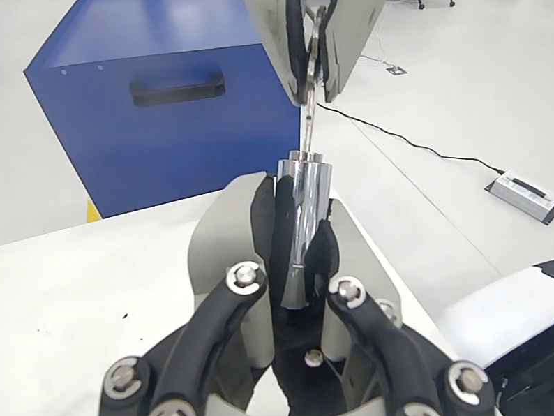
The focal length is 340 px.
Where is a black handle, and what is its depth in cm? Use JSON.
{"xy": [144, 96], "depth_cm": 49.5}
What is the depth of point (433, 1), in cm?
386.5
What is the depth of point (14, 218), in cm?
135.4
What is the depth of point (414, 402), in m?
0.06
